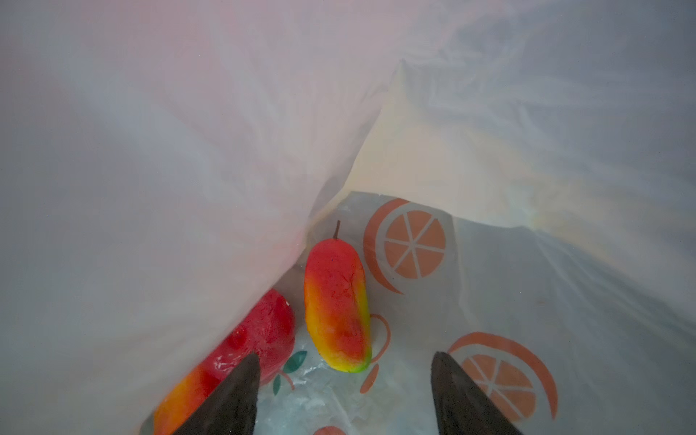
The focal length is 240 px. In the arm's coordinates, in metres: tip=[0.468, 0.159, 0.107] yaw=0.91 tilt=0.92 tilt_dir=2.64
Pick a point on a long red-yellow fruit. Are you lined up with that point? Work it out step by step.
Long red-yellow fruit: pixel (337, 313)
Spot straight below the gripper: (367, 356)
Gap right in the picture ≈ -0.016 m
Gap up in the picture ≈ 0.023 m
Picture right, in the arm's axes = (cos(yaw), sin(yaw)) = (cos(0.91), sin(0.91)) = (0.614, 0.790)
Picture up, in the arm's axes = (-sin(yaw), cos(yaw)) = (-0.790, 0.614)
Move = gap right × picture right + gap up × picture up = -0.016 × (0.614, 0.790) + 0.023 × (-0.790, 0.614) = (-0.028, 0.001) m
New position = tip + move = (0.468, 0.159) + (-0.028, 0.001) = (0.440, 0.160) m
Distance to move = √((-0.028)² + 0.001²) = 0.028 m
Lined up (within 0.02 m)? 0.028 ≥ 0.02, so no
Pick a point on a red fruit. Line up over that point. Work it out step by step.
Red fruit: pixel (264, 334)
Spot straight below the gripper: (367, 356)
Gap right in the picture ≈ -0.070 m
Gap up in the picture ≈ 0.012 m
Picture right, in the arm's axes = (cos(yaw), sin(yaw)) = (cos(0.91), sin(0.91)) = (0.614, 0.790)
Picture up, in the arm's axes = (-sin(yaw), cos(yaw)) = (-0.790, 0.614)
Move = gap right × picture right + gap up × picture up = -0.070 × (0.614, 0.790) + 0.012 × (-0.790, 0.614) = (-0.052, -0.048) m
New position = tip + move = (0.468, 0.159) + (-0.052, -0.048) = (0.416, 0.111) m
Distance to move = √((-0.052)² + (-0.048)²) = 0.071 m
Lined up to begin with (within 0.02 m)? 0.071 ≥ 0.02, so no
